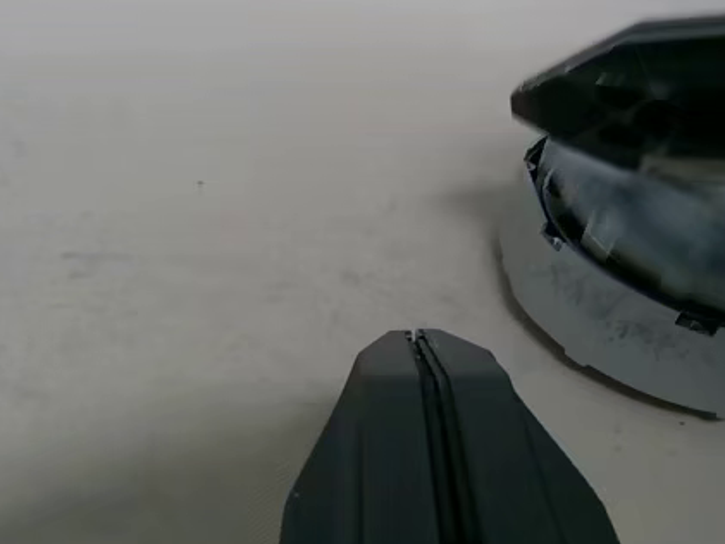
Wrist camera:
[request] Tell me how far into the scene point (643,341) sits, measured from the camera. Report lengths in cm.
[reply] It's roughly 15.2 centimeters from the lens.
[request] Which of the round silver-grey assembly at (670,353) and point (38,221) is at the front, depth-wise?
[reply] The round silver-grey assembly at (670,353) is closer.
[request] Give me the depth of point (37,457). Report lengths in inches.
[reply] It's about 4.8 inches away.
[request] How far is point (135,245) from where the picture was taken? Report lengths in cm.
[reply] 17.4 centimeters.
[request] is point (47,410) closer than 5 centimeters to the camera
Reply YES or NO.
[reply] NO
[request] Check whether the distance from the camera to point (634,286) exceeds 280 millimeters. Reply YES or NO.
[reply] NO
